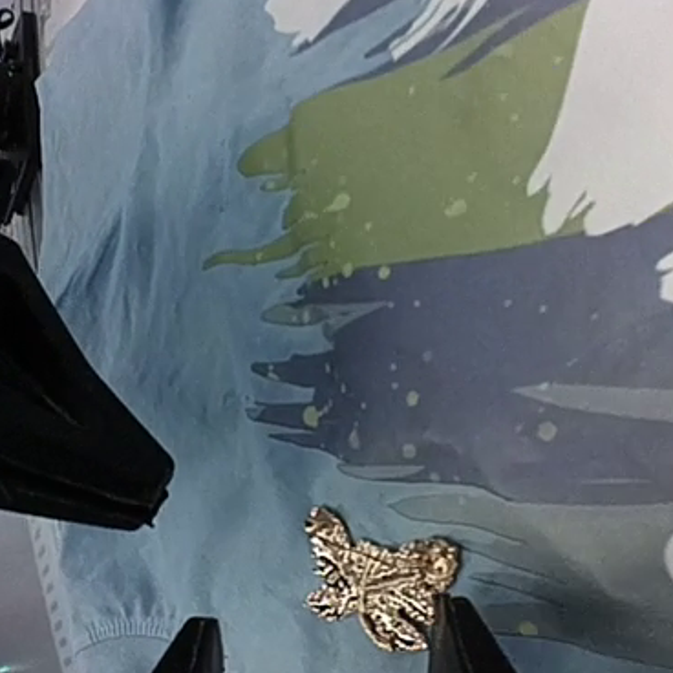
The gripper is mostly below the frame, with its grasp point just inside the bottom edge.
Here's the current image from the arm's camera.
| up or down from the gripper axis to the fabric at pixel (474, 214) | Up |
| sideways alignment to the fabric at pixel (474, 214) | Right 3.1 cm |
